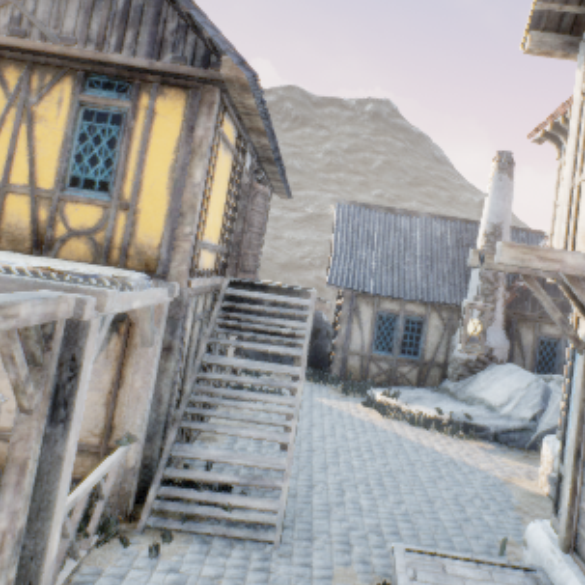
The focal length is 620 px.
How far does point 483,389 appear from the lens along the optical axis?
17445 millimetres

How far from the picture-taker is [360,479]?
37.0ft

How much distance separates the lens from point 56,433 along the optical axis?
5.85 m

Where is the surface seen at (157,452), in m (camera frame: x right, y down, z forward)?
(-1.79, 2.12, 9.10)

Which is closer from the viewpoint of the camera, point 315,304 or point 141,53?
point 141,53

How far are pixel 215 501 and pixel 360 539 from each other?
2.02m

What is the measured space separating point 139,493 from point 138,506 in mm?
168

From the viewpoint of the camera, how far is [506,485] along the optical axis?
39.2 ft

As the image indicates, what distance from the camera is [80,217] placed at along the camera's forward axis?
8.94 metres

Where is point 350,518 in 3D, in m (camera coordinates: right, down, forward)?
(0.91, 3.22, 9.51)

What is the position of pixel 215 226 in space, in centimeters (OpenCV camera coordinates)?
(-128, -119, 1072)

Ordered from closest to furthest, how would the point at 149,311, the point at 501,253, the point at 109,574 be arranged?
1. the point at 501,253
2. the point at 109,574
3. the point at 149,311

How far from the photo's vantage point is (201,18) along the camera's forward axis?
25.7ft

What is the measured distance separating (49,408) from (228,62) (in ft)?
15.2

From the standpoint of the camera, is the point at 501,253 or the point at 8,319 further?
the point at 501,253

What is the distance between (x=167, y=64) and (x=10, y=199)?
288 cm

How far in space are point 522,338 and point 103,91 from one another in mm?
15063

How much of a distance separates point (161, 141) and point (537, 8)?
5544 mm

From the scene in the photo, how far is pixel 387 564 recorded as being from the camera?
322 inches

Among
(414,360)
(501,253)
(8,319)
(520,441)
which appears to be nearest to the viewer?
(8,319)

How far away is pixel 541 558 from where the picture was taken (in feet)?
22.2

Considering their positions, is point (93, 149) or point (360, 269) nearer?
point (93, 149)

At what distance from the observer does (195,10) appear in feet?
25.7
